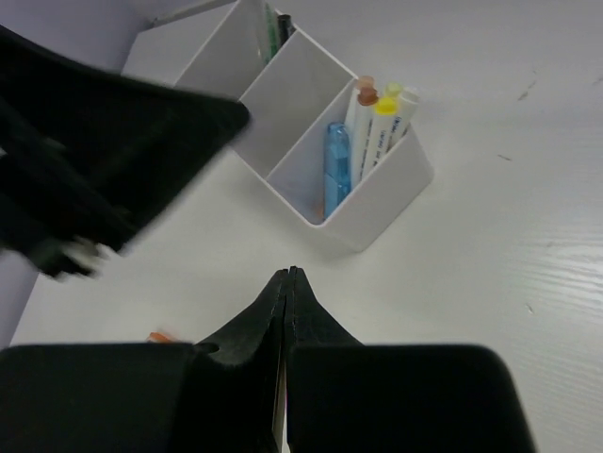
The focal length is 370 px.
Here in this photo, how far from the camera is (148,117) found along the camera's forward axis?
0.129m

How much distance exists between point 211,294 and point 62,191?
0.281m

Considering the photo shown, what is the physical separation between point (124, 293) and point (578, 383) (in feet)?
1.472

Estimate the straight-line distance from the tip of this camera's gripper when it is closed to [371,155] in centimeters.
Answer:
12.1

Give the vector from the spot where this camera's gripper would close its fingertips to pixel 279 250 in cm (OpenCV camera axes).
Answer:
(-1.7, 0.1, 19.9)

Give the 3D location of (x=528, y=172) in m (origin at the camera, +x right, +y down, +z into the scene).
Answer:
(0.156, -0.039, 0.256)

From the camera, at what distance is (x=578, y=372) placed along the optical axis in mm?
209

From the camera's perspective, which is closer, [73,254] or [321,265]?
[73,254]

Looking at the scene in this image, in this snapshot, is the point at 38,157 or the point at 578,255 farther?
the point at 578,255

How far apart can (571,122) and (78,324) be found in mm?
571

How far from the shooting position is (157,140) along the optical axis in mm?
131

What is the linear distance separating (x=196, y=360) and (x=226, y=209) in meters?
0.379

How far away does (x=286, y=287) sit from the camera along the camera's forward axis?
0.400 feet

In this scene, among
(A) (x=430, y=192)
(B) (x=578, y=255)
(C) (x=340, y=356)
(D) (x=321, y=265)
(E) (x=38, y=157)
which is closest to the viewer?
(C) (x=340, y=356)

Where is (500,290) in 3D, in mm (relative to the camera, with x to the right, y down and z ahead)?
(129, 40, 242)

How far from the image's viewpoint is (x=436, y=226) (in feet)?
0.911

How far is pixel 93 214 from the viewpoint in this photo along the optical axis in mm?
114

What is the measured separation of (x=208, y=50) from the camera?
10.88 inches

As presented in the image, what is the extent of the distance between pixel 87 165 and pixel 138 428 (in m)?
0.108

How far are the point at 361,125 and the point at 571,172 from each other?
14.3 cm

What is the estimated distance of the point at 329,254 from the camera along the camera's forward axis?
31.9 cm

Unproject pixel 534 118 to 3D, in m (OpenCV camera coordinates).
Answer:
(0.166, -0.079, 0.265)

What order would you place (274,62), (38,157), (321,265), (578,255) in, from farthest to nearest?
(321,265)
(274,62)
(578,255)
(38,157)

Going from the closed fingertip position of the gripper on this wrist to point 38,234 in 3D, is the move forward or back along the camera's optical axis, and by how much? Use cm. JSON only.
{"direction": "back", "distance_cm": 4.2}

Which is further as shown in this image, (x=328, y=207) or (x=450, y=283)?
(x=328, y=207)

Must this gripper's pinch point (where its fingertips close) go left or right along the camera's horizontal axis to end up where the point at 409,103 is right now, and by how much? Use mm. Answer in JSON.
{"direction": "right", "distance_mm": 66}

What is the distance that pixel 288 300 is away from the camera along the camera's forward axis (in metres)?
0.109
